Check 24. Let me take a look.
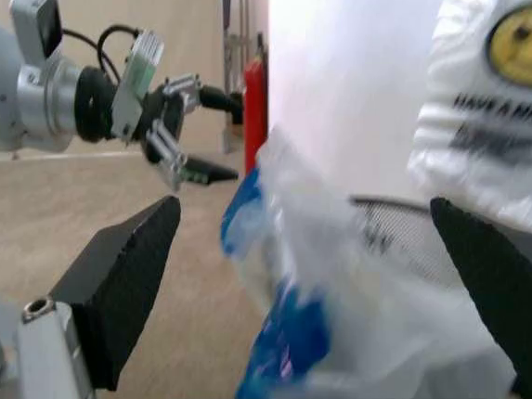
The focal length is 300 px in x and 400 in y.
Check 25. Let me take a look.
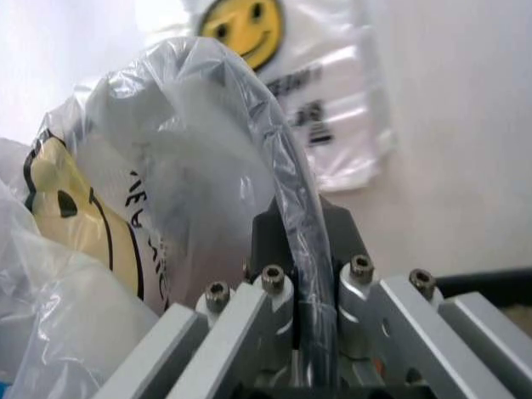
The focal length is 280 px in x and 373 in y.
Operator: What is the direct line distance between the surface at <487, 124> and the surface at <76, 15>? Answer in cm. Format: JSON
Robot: {"estimate_cm": 66.5}
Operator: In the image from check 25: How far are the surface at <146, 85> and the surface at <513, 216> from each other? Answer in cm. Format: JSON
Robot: {"estimate_cm": 45.2}
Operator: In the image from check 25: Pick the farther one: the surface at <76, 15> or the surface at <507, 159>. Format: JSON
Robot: {"estimate": "surface at <76, 15>"}
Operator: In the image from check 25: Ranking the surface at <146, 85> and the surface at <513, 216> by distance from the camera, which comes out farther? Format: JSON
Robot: {"estimate": "surface at <513, 216>"}
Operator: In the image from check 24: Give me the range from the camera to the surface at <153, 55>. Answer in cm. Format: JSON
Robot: {"estimate_cm": 33.3}
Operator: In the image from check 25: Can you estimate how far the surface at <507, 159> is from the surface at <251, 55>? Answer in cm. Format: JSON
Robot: {"estimate_cm": 34.5}
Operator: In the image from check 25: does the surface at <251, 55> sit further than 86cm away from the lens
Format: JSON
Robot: {"estimate": false}
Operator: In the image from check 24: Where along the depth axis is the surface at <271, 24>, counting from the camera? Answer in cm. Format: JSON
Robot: {"estimate_cm": 100.0}
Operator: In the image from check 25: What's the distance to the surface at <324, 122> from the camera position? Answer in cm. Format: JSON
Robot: {"estimate_cm": 36.9}
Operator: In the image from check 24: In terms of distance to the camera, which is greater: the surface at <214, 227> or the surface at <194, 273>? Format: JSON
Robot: {"estimate": "surface at <214, 227>"}
